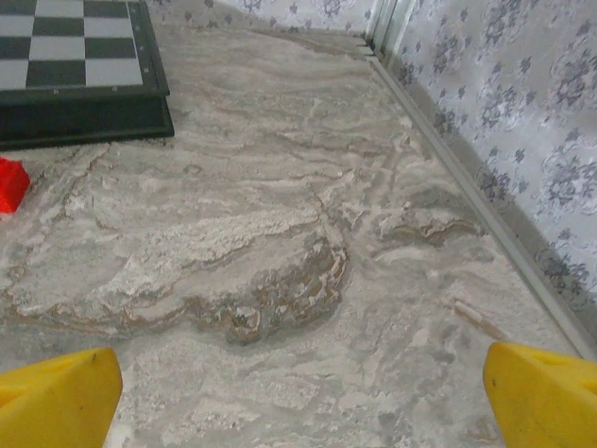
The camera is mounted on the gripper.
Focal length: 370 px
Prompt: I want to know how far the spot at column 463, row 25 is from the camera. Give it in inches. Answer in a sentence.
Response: The z-distance from the camera to the spot at column 463, row 25 is 16.8 in.

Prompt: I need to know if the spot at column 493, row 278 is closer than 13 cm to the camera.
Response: no

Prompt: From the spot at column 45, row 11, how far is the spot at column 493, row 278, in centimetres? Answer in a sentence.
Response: The vector from the spot at column 45, row 11 to the spot at column 493, row 278 has a length of 45.4 cm.

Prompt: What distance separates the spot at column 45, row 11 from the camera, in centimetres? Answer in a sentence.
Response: The camera is separated from the spot at column 45, row 11 by 34.1 cm.

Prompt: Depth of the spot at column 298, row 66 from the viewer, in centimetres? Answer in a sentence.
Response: The estimated depth of the spot at column 298, row 66 from the camera is 43.6 cm.

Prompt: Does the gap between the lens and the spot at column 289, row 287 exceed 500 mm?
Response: no

